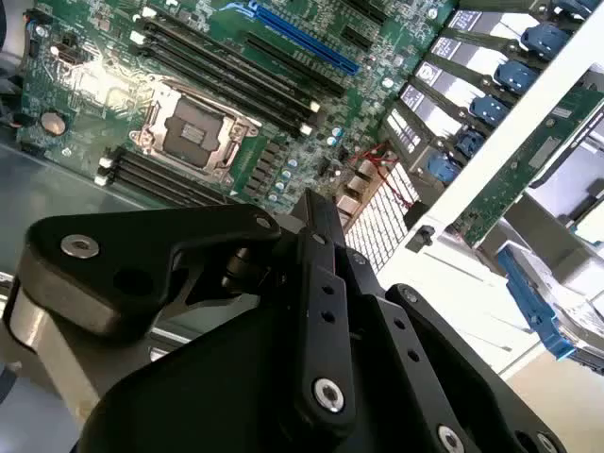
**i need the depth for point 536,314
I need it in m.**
0.313

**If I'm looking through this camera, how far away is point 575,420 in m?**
2.169

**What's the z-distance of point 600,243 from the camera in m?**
0.403

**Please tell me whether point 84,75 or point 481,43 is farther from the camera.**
point 84,75

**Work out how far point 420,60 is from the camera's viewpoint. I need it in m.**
0.303

